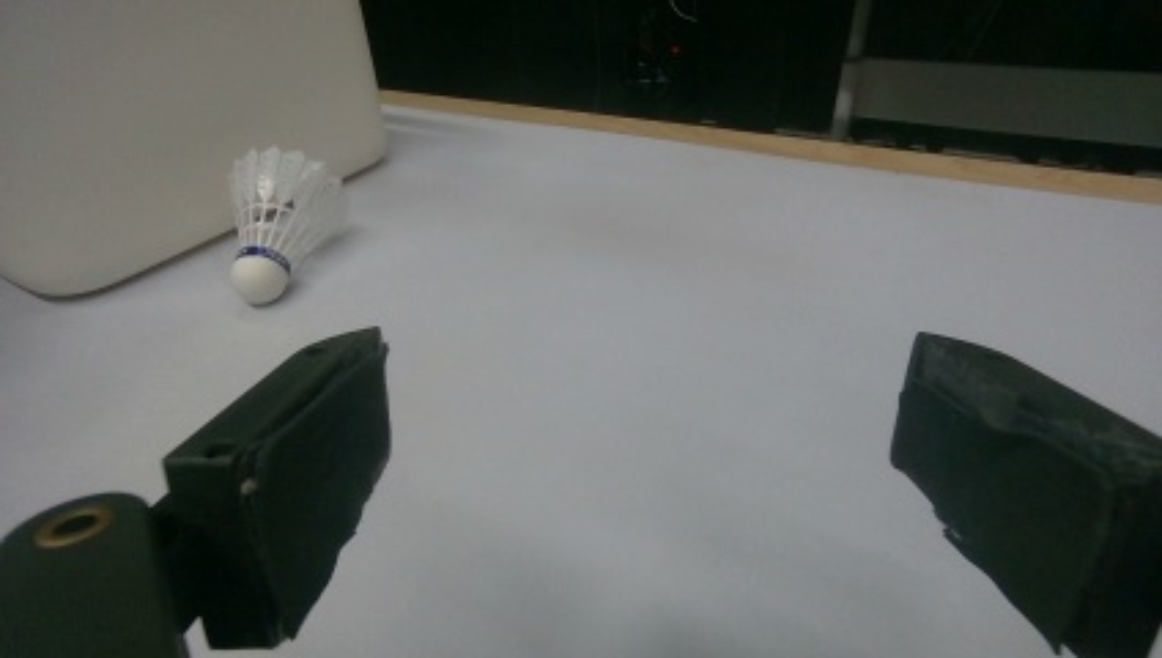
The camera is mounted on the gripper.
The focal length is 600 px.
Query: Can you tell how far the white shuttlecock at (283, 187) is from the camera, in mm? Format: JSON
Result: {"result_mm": 311}
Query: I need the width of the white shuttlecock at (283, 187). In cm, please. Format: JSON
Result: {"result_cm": 5.1}
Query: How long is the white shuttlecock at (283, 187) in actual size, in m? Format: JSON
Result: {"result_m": 0.072}
